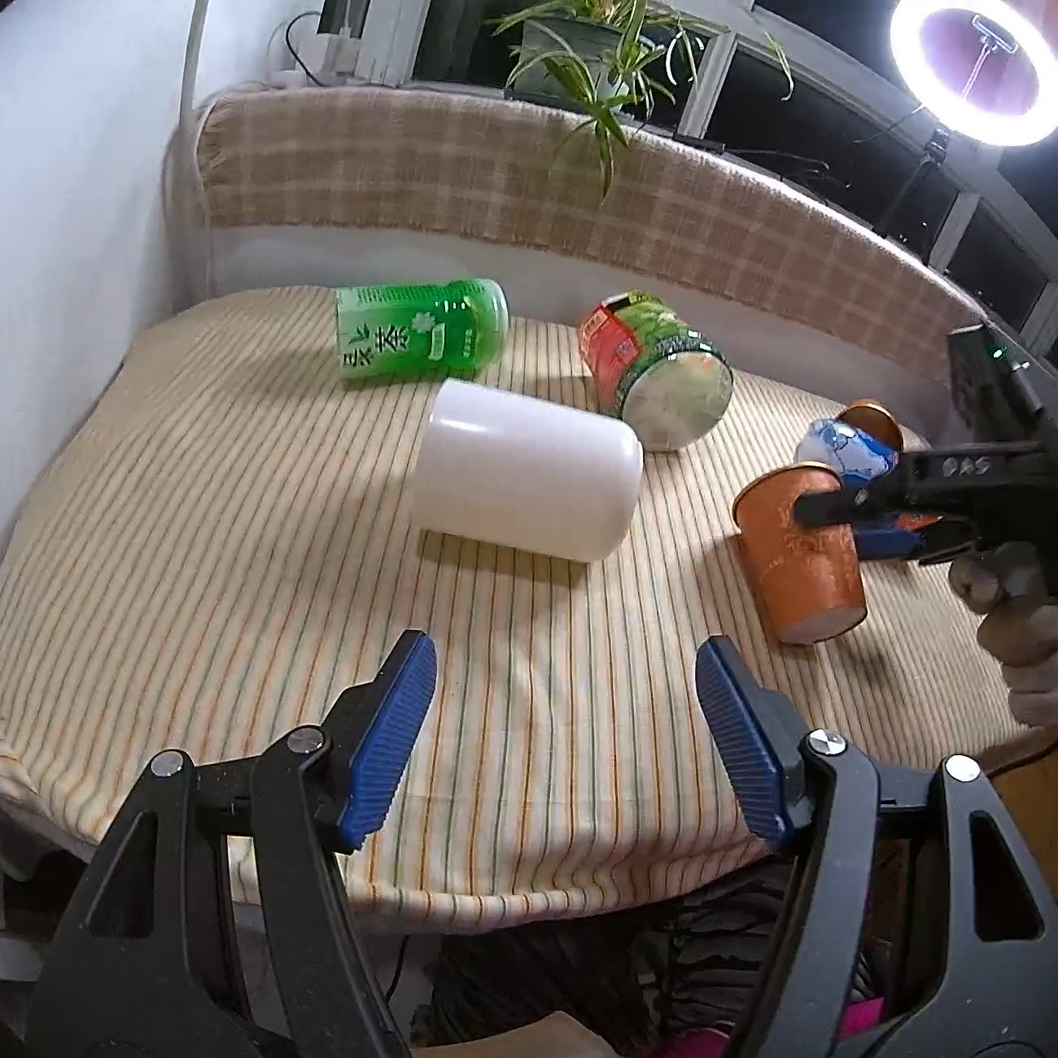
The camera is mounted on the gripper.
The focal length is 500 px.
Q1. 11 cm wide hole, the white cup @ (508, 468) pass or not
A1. yep

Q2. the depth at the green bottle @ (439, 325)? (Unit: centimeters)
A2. 30.2 cm, roughly.

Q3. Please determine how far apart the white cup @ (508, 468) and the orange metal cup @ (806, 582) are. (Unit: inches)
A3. 6.2 in

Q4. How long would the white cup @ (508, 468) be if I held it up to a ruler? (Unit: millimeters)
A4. Probably 95 mm.

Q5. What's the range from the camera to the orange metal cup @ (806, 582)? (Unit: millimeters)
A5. Depth: 230 mm.

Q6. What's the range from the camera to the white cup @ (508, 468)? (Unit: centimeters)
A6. Somewhere near 20.7 cm.

